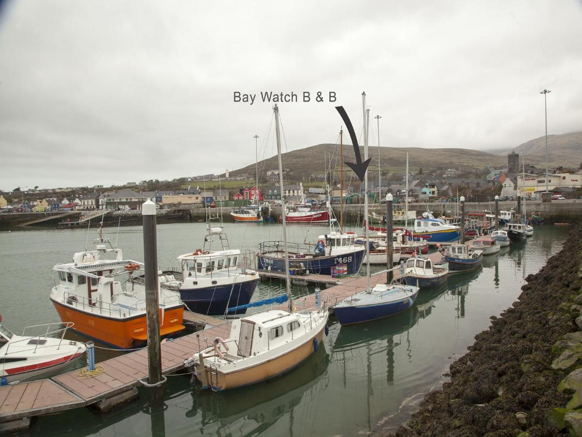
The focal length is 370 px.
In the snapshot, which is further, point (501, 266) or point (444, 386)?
point (501, 266)

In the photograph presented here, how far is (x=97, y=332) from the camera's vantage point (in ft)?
48.5

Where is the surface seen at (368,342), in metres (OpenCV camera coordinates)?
(3.21, 5.10, 15.48)

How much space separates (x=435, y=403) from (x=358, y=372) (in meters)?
3.91

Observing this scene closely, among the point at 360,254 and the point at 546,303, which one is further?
the point at 360,254

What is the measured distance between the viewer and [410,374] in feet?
40.8

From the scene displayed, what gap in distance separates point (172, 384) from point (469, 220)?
51987mm

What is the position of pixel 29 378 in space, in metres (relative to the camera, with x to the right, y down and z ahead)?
(-7.65, 4.68, 10.98)

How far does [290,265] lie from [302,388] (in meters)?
14.8

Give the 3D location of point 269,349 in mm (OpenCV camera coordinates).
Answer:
(-658, 3983, 11422)

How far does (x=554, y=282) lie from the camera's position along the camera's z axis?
1634 centimetres

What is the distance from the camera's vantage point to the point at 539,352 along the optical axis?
8.58 meters

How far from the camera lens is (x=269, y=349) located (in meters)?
11.4

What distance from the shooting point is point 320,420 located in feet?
32.5

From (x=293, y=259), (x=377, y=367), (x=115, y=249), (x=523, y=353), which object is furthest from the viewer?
(x=293, y=259)

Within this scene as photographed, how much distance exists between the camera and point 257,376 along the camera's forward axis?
36.6 feet

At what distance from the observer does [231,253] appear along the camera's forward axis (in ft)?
61.5

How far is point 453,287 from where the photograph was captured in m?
24.5

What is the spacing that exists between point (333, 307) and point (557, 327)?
9078 millimetres

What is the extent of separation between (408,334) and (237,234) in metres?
49.8

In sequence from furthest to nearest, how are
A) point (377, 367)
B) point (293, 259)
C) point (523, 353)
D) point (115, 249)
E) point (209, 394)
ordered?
point (293, 259), point (115, 249), point (377, 367), point (209, 394), point (523, 353)

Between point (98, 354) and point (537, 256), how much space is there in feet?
118

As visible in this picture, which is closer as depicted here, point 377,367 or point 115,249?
point 377,367
